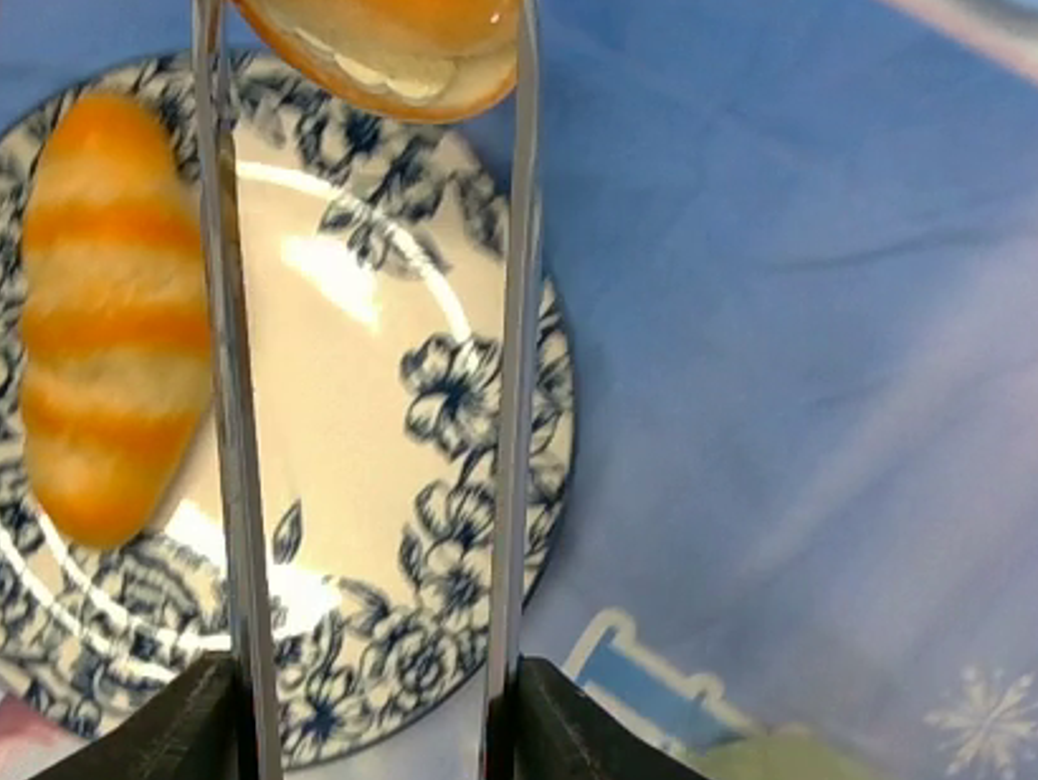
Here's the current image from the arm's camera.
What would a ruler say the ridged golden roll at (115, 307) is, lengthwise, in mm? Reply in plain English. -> The longest side of the ridged golden roll at (115, 307) is approximately 129 millimetres.
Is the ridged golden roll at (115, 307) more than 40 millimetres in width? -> yes
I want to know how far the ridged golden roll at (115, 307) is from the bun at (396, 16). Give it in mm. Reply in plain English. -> The distance from the ridged golden roll at (115, 307) to the bun at (396, 16) is 120 millimetres.
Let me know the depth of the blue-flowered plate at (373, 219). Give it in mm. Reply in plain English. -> Seen from the camera, the blue-flowered plate at (373, 219) lies at a depth of 297 millimetres.
